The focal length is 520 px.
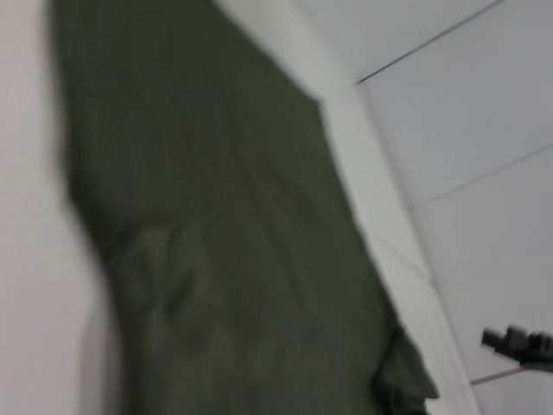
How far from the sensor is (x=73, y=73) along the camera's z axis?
34.5cm

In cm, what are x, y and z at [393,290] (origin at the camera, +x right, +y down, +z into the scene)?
(18.5, 11.9, 79.2)

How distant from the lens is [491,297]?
1010mm

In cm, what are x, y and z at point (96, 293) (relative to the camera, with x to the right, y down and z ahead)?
(-9.2, 4.4, 28.0)

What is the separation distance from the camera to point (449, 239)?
1.095m

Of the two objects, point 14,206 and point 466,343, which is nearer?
point 14,206

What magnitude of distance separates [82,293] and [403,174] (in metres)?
1.025

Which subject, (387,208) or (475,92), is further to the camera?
(475,92)

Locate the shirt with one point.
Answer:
(225, 243)

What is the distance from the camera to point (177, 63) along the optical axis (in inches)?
19.00

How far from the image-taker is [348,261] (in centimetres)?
65.1

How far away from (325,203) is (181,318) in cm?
38.8

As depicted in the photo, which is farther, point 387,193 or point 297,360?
point 387,193

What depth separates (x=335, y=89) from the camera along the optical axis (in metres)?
1.049

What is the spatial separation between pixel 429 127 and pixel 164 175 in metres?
0.956

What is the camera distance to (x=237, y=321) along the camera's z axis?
374 mm

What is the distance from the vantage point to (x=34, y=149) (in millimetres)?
288

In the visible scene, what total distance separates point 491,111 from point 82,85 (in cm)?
100.7
